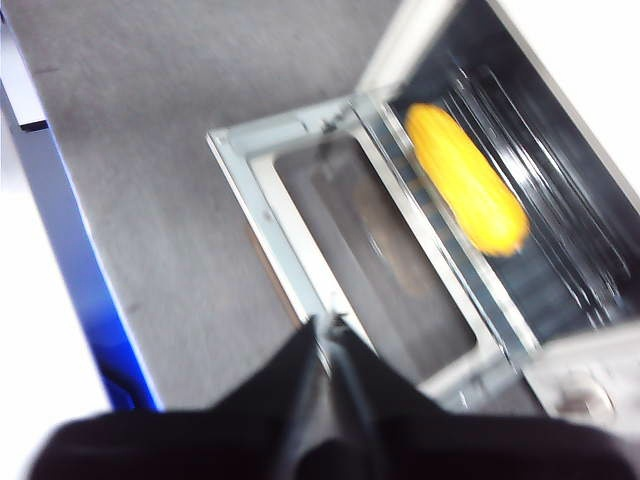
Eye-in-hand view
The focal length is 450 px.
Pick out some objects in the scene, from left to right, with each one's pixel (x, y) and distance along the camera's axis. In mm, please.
silver toaster oven: [335, 199]; 428 mm
yellow corn cob: [493, 220]; 330 mm

